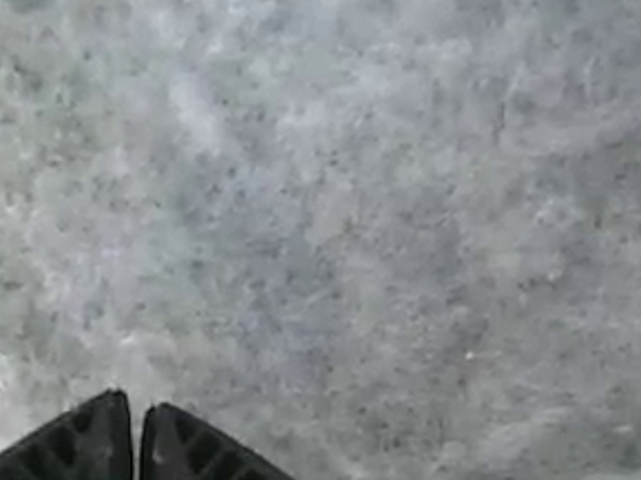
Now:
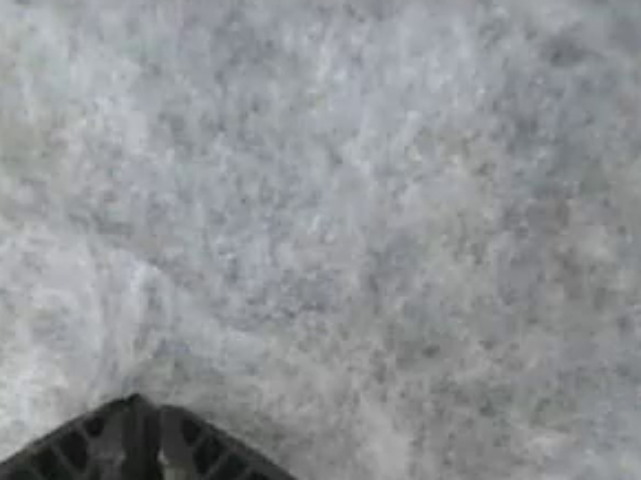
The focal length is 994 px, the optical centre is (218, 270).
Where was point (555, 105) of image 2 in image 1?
[50, 46]
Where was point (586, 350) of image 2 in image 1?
[157, 253]
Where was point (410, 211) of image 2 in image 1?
out of view
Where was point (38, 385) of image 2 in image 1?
out of view
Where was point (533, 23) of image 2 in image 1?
out of view
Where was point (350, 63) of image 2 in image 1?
out of view
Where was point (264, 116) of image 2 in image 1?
out of view
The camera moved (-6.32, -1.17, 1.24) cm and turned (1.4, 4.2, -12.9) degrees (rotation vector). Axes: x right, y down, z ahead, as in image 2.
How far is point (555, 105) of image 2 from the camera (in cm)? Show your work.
Match in image 1: (50, 46)
Lens distortion: small
Corrected for the turn = (50, 46) rotated by (-1.4, -4.2, 12.9) degrees = (28, 28)
Shift in x = 28 - 555 = -527 px
Pixels from centre = 28 - 218 = -190 px
Depth = (focal length * move right - pixels from centre * move ahead) / shift = (994 * (-6.32) - (-190) * 1.24) / (-527) = (-6282.08 - (-235.6)) / (-527) = -6046.48 / (-527) = 11.5 cm
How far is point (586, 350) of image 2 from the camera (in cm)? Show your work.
Match in image 1: (157, 253)
Lens distortion: small
Corrected for the turn = (157, 253) rotated by (-1.4, -4.2, 12.9) degrees = (87, 256)
Shift in x = 87 - 586 = -499 px
Pixels from centre = 87 - 218 = -131 px
Depth = (focal length * move right - pixels from centre * move ahead) / shift = (994 * (-6.32) - (-131) * 1.24) / (-499) = (-6282.08 - (-162.44)) / (-499) = -6119.64 / (-499) = 12.3 cm
